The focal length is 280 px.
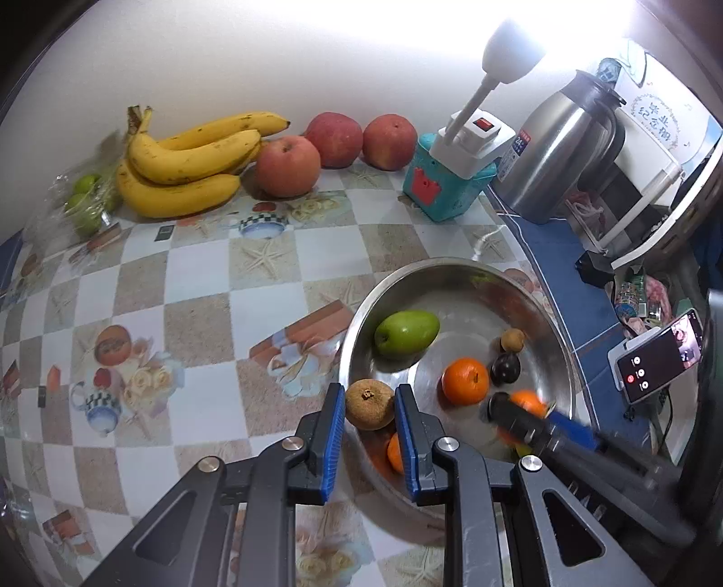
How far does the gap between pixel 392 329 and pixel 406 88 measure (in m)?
0.372

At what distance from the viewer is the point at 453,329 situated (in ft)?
0.838

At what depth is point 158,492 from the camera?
0.460 ft

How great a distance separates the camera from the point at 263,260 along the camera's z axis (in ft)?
0.795

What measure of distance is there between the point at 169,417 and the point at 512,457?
0.992ft

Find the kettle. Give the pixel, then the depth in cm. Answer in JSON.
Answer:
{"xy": [565, 149], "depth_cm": 26.2}

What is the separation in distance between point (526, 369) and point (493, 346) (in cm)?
4.8

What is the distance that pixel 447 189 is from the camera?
267mm

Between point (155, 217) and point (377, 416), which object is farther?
point (155, 217)

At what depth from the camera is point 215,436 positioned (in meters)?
0.175

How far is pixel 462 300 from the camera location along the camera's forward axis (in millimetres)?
265

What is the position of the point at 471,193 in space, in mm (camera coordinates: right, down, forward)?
(122, -144, 282)

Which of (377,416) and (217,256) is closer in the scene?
(377,416)

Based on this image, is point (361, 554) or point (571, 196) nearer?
point (361, 554)

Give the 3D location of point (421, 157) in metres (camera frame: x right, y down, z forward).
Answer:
(0.061, -0.177, 0.265)

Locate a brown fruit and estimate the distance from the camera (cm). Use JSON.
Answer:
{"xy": [369, 403], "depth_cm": 12.3}

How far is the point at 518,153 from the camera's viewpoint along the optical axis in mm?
317

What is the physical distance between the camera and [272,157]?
0.238 metres

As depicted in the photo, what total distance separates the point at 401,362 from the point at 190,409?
18.0 cm

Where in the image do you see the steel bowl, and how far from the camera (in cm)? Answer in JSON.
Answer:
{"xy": [362, 316], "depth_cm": 20.5}
